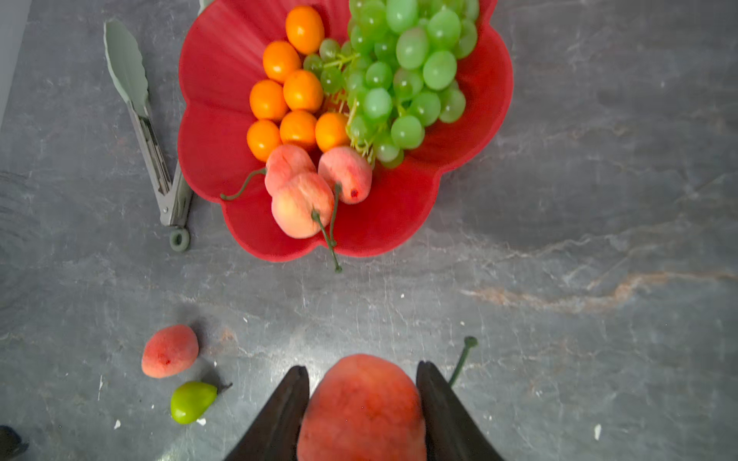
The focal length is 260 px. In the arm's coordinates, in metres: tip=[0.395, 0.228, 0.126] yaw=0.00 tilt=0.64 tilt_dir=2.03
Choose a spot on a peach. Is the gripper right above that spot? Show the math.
Peach: at (362, 408)
Spot straight below the gripper: (358, 377)
Offset right in the image ≈ 0.008 m
Offset up in the image ≈ 0.001 m
Image right, in the arm's axes = (cos(yaw), sin(yaw)) = (cos(0.00), sin(0.00)) = (1.000, 0.000)
Image up, in the arm's axes = (-sin(yaw), cos(yaw)) = (0.000, 1.000)
Move = offset right × image right + offset up × image up = 0.008 × (1.000, 0.000) + 0.001 × (0.000, 1.000) = (0.008, 0.001) m
Target = tip + move = (0.395, 0.228) + (0.008, 0.001) = (0.403, 0.229) m
Length of the move = √(0.008² + 0.001²) = 0.008 m
Lined up (within 0.02 m)? 0.008 < 0.02, so yes
